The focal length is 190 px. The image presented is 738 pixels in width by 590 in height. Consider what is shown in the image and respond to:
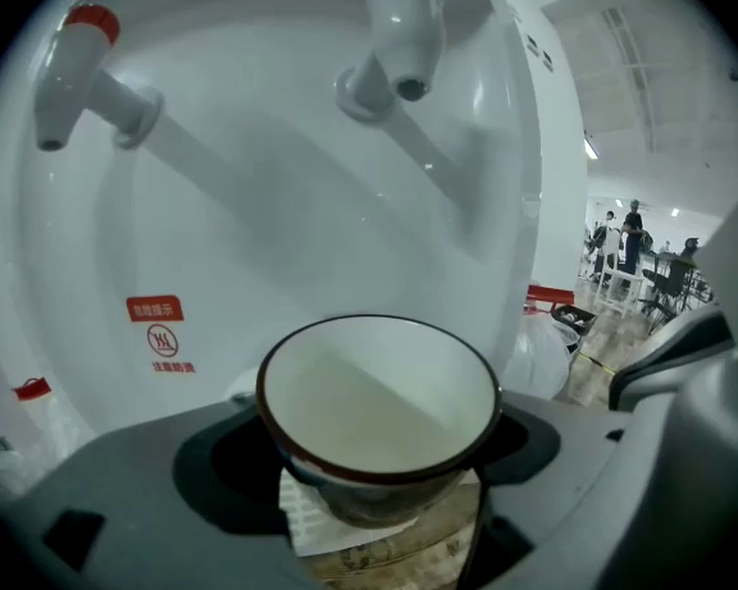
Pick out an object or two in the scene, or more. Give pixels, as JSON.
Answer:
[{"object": "red-capped tap", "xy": [77, 76]}, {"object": "cup", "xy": [377, 401]}]

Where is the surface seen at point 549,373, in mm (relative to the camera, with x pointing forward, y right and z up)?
(255, 321, -142)

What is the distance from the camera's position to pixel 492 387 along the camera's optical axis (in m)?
0.074

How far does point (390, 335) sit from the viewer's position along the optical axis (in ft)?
0.336

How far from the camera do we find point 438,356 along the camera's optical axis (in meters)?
0.096

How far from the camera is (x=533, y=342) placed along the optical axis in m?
0.269

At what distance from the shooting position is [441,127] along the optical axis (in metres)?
0.064

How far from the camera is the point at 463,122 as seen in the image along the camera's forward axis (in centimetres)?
6.5

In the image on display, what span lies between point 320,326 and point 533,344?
361 mm

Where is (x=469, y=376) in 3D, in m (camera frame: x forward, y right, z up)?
(0.085, 0.049, -0.041)

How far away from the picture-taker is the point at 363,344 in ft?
0.331

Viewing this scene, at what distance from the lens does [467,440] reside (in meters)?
0.057
